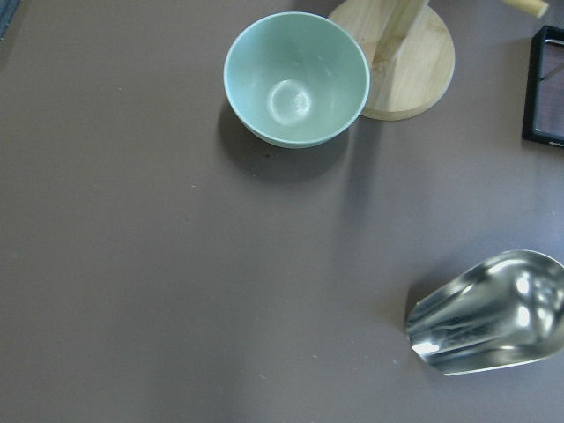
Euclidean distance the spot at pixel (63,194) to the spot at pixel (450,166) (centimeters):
39.0
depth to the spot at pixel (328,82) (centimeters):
41.6
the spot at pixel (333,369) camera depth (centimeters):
37.6
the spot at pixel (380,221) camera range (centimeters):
40.7
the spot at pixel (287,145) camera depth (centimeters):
37.5
